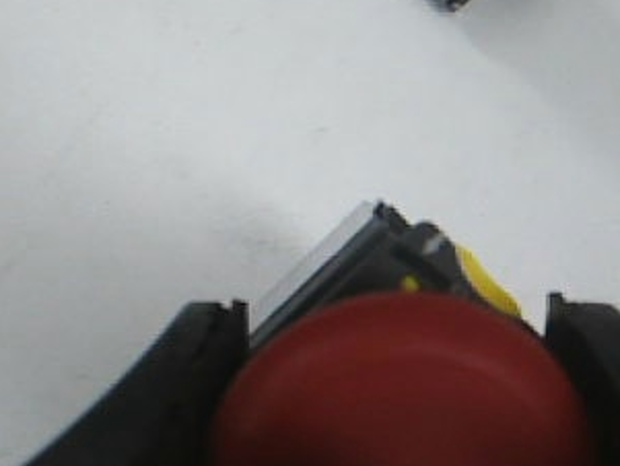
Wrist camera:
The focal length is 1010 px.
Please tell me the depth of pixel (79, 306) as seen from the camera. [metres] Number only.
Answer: 0.257
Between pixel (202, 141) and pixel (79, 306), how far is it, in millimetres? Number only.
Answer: 50
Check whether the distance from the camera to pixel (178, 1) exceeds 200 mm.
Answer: yes
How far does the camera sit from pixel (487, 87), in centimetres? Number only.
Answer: 26.9
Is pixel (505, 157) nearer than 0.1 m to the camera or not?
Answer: no
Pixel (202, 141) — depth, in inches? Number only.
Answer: 10.3
